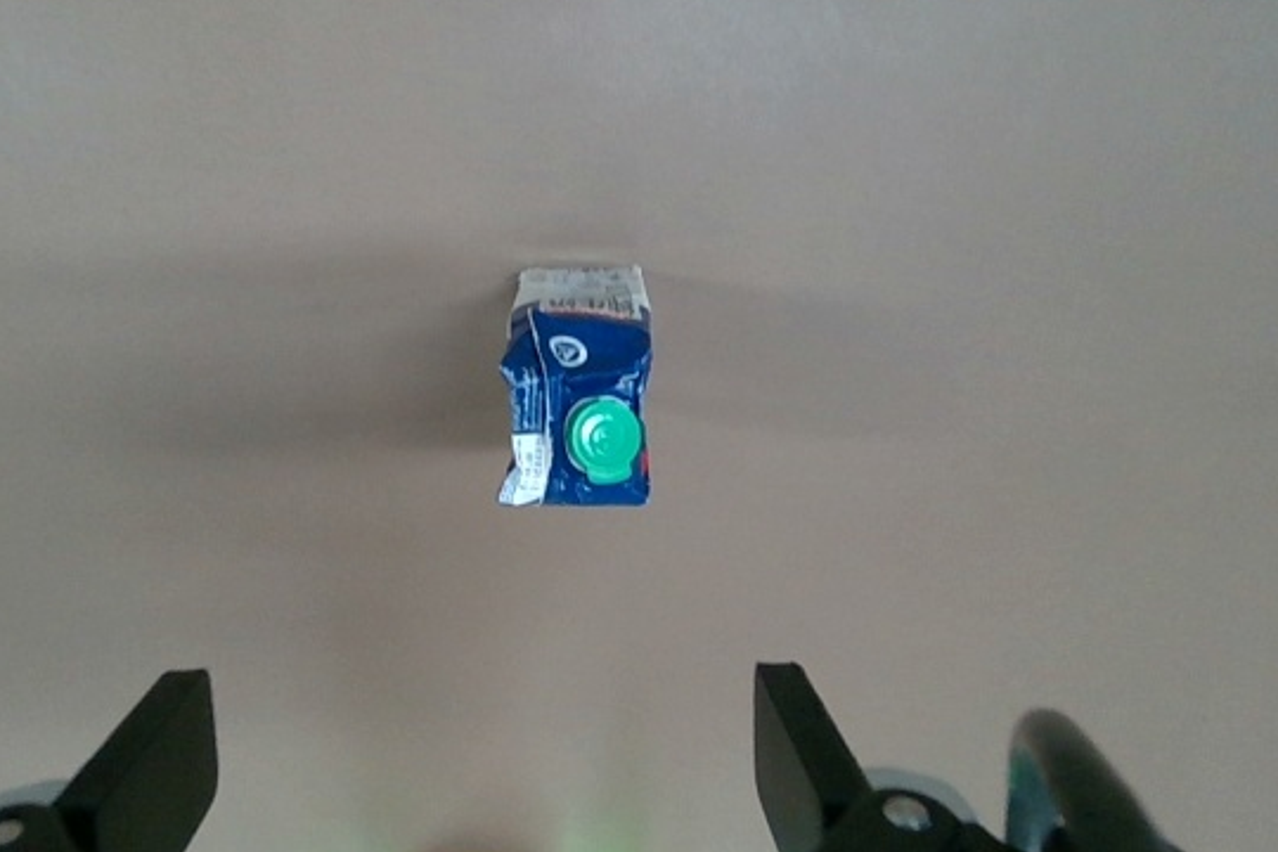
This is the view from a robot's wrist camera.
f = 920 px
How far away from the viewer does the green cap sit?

38.8 cm

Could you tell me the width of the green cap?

3.2 cm

